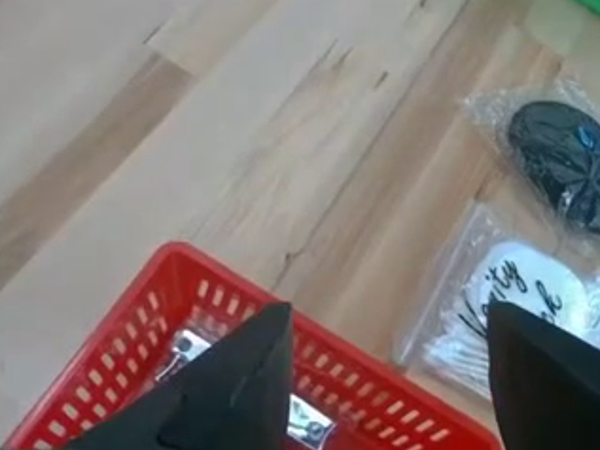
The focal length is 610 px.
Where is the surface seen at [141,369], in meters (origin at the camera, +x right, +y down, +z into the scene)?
(-0.066, 0.060, 0.261)

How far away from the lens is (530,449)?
0.085 m

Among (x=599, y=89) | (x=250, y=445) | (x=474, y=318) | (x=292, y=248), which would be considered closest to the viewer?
(x=250, y=445)

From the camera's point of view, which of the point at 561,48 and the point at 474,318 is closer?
the point at 474,318

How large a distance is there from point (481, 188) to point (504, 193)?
0.046 ft

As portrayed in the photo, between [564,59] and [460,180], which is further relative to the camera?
[564,59]

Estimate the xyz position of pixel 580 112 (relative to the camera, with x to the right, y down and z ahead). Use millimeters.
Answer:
(181, -73, 383)

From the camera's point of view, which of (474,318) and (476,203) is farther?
(476,203)

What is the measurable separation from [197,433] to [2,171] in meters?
0.276

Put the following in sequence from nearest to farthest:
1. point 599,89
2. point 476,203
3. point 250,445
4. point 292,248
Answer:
1. point 250,445
2. point 292,248
3. point 476,203
4. point 599,89

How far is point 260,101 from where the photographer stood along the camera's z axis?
13.59 inches

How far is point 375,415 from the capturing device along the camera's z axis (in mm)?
252

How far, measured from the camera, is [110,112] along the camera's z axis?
32.5cm

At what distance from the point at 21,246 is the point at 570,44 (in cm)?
36.6

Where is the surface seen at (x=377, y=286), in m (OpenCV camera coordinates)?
(0.040, 0.031, 0.310)

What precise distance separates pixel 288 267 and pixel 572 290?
0.143m

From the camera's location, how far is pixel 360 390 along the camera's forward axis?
246 mm

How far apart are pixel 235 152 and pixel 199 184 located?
0.027m

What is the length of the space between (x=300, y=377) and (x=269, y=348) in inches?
7.13

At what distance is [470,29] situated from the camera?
402mm

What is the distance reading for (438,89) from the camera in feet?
1.226

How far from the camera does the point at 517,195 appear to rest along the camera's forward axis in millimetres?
350

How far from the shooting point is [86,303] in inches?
11.07
